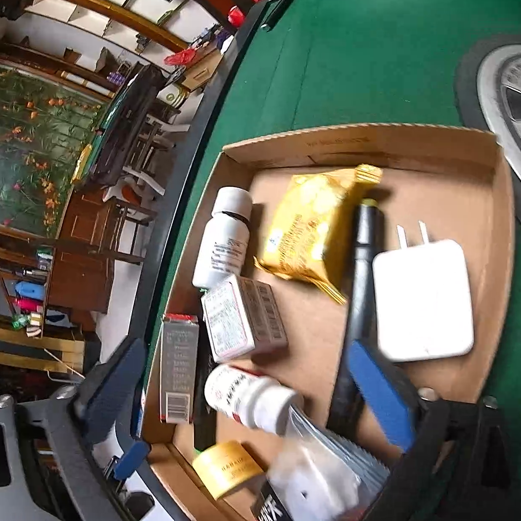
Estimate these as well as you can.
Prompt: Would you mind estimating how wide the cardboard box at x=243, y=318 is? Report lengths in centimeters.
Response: Around 4.5cm across.

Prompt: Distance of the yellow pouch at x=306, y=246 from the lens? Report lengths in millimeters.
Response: Approximately 121mm.

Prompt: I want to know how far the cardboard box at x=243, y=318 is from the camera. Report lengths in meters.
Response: It's 0.137m away.

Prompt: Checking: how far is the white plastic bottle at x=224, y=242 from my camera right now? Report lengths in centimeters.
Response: It's about 17.4cm away.

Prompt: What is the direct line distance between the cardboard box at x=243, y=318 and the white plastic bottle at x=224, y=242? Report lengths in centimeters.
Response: The distance is about 5.9cm.

